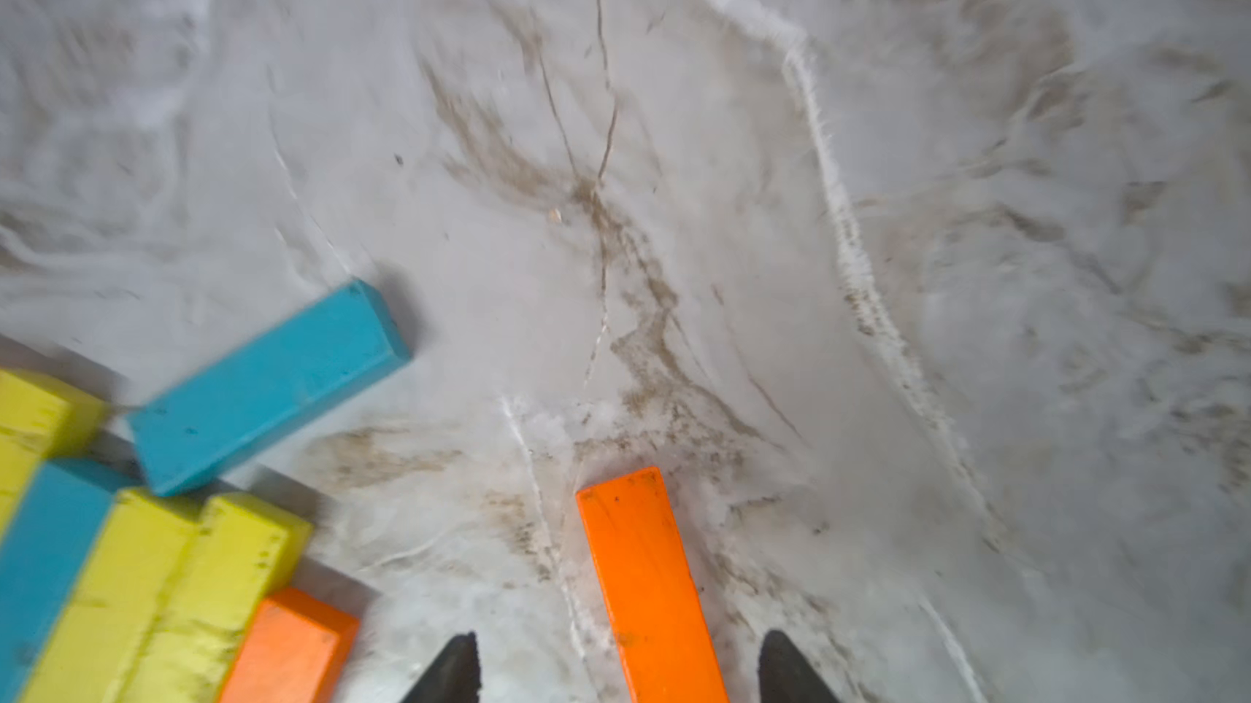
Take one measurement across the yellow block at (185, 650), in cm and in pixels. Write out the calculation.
Real span: about 2.9 cm
Opposite edges: (150, 634), (228, 671)
Apparent span = sqrt((228 - 150)^2 + (671 - 634)^2) = 86 px
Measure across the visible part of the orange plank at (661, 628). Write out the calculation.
Real span: about 2.8 cm
Opposite edges: (617, 642), (702, 617)
Apparent span = sqrt((702 - 617)^2 + (642 - 617)^2) = 89 px
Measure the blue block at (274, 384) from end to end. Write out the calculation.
Real span: about 9.7 cm
Opposite edges: (141, 465), (389, 315)
Apparent span = sqrt((389 - 141)^2 + (465 - 315)^2) = 290 px
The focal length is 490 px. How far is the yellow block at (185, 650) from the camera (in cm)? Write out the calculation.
Depth = focal length * real span / apparent span = 490 * 2.9 / 86 = 16.5 cm
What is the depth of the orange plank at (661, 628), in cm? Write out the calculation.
Depth = focal length * real span / apparent span = 490 * 2.8 / 89 = 15.4 cm
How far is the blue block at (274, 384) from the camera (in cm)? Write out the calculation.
Depth = focal length * real span / apparent span = 490 * 9.7 / 290 = 16.4 cm
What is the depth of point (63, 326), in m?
0.186
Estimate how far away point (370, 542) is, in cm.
17.4
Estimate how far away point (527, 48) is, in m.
0.194
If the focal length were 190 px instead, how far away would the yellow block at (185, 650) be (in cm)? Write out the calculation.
Depth = focal length * real span / apparent span = 190 * 2.9 / 86 = 6.4 cm
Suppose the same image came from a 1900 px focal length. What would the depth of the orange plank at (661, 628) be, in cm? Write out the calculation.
Depth = focal length * real span / apparent span = 1900 * 2.8 / 89 = 59.8 cm
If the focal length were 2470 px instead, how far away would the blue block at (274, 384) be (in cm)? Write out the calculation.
Depth = focal length * real span / apparent span = 2470 * 9.7 / 290 = 82.6 cm
